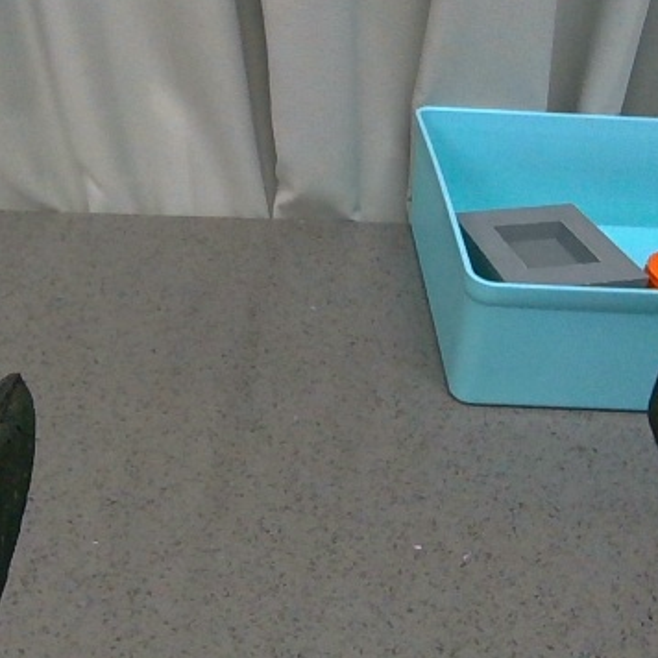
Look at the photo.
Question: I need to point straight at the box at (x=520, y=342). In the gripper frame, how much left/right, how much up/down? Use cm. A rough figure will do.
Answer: Right: 14 cm, down: 19 cm

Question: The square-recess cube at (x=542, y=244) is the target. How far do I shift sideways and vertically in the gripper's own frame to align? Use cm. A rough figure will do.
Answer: Right: 17 cm, down: 17 cm

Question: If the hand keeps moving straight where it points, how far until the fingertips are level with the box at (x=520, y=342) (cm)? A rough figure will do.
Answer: 26 cm

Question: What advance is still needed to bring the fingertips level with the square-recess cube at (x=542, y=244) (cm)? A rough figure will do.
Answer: 34 cm

